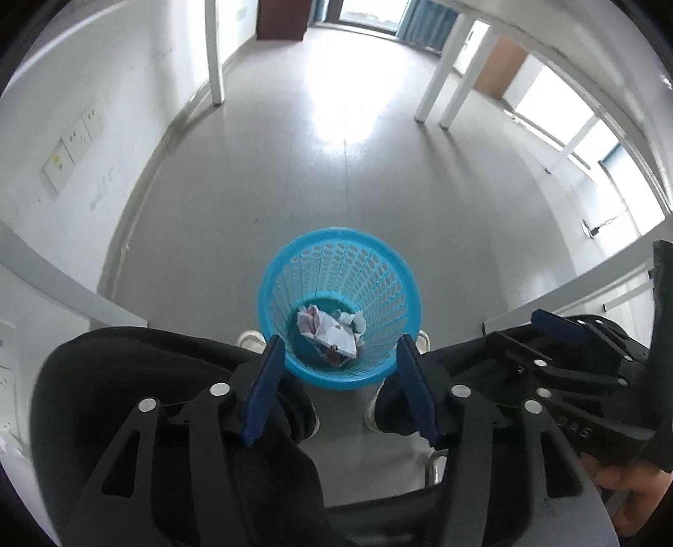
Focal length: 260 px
(1) Of the two, the spot at pixel (496, 149) and the blue perforated plastic trash basket seen at (391, 290), which one is farther back?
(1) the blue perforated plastic trash basket seen at (391, 290)
(2) the spot at pixel (496, 149)
Solution: (2) the spot at pixel (496, 149)
(2) How far away does the spot at pixel (451, 183) sit from the point where this was shot?
(1) 37.9 inches
(2) 82.7 inches
(3) 17.4 inches
Solution: (1) 37.9 inches
(3) Depth to the spot at pixel (298, 292), please.
(1) 14.3 inches
(2) 62.1 inches
(3) 23.3 inches
(4) 38.0 inches
Solution: (3) 23.3 inches
(4) is the spot at pixel (545, 176) further away than 20 inches from cam
(1) No
(2) Yes
Solution: (2) Yes
(5) i need the depth for the spot at pixel (284, 155)
(1) 33.7 inches
(2) 16.3 inches
Solution: (1) 33.7 inches
(6) How far away does the spot at pixel (497, 154) sit from the point where this was shot?
(1) 30.2 inches
(2) 115.6 inches
(3) 47.2 inches
(4) 73.9 inches
Solution: (3) 47.2 inches
(7) Let me know the depth of the spot at pixel (263, 66).
(1) 46.5 inches
(2) 22.2 inches
Solution: (1) 46.5 inches
